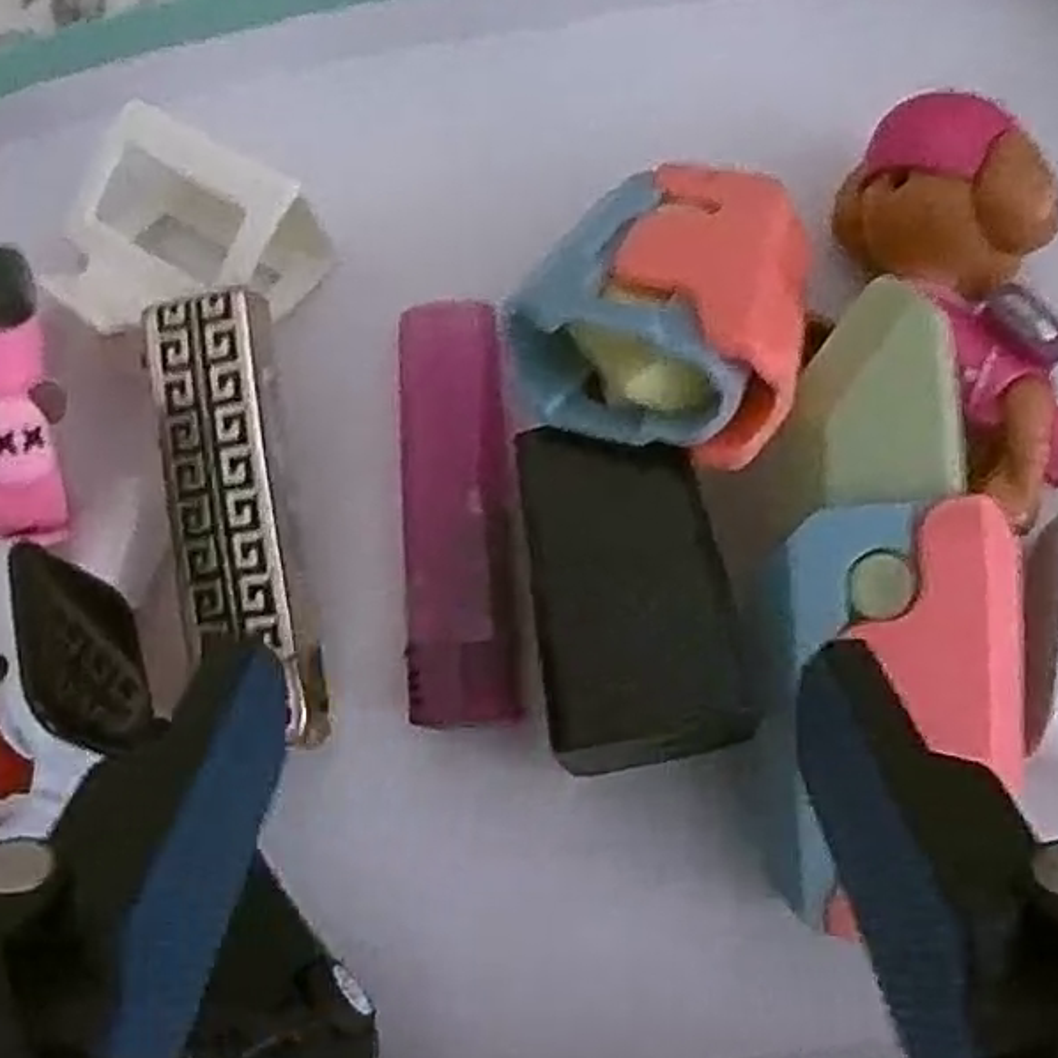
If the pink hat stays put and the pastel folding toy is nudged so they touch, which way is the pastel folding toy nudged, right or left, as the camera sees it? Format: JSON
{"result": "right"}

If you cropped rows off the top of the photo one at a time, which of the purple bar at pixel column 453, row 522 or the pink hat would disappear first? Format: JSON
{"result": "the pink hat"}

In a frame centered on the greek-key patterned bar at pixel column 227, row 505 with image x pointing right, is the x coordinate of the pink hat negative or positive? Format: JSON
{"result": "positive"}

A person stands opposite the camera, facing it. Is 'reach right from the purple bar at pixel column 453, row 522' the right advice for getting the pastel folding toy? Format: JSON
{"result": "no"}

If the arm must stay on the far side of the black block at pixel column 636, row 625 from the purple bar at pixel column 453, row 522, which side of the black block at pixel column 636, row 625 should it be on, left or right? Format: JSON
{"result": "right"}

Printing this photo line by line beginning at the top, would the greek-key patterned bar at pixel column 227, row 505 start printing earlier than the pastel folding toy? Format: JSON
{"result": "no"}

